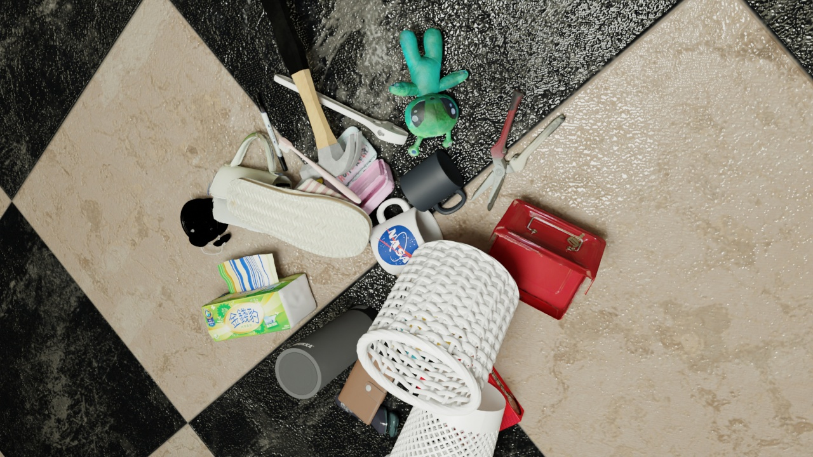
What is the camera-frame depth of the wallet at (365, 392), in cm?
110.1
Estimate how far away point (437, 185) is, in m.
0.92
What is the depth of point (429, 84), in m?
0.88
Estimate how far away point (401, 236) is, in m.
0.94
